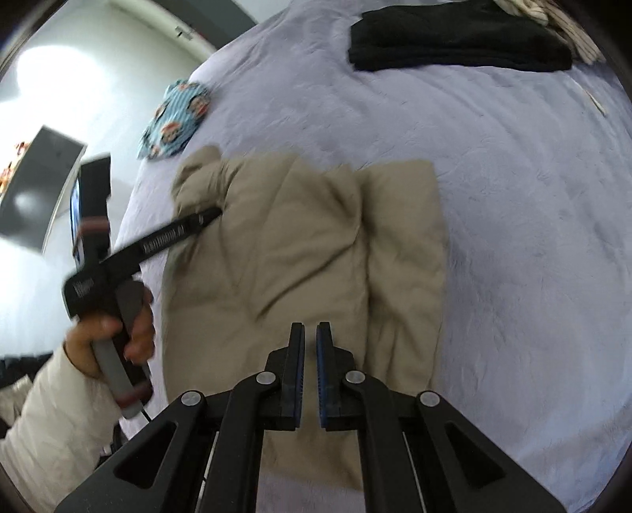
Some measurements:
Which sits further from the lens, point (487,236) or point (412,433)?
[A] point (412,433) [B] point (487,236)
B
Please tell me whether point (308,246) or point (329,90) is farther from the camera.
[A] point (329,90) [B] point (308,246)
A
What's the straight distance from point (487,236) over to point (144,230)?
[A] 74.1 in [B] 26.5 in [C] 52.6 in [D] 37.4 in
B
